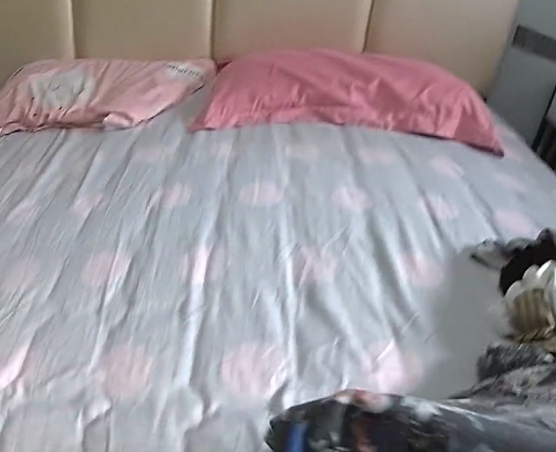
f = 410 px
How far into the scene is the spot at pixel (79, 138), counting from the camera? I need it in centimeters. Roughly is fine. The spot at pixel (79, 138) sits about 90cm away.
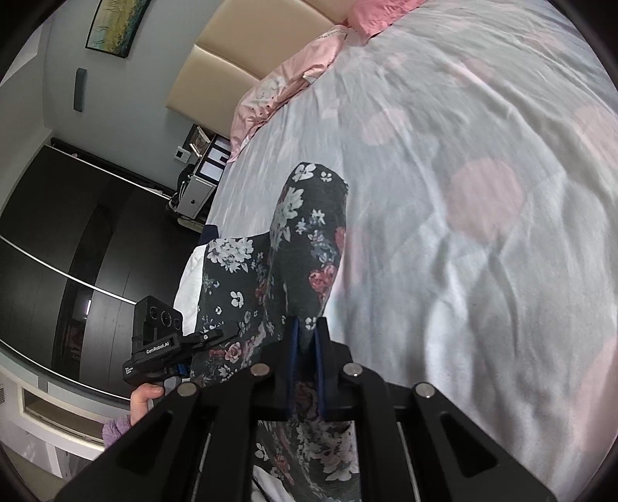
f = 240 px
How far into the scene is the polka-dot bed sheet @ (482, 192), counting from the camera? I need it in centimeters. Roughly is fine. The polka-dot bed sheet @ (482, 192) sits about 14cm away.
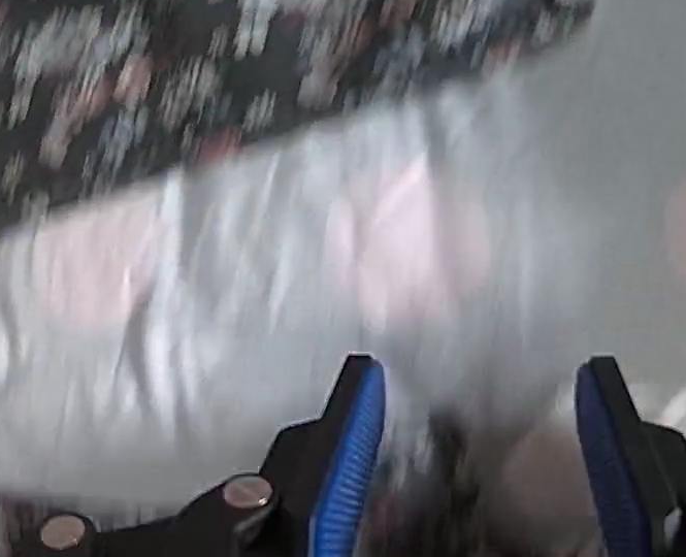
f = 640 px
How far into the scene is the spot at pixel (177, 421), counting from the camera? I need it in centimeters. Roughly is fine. The spot at pixel (177, 421) sits about 27cm away.
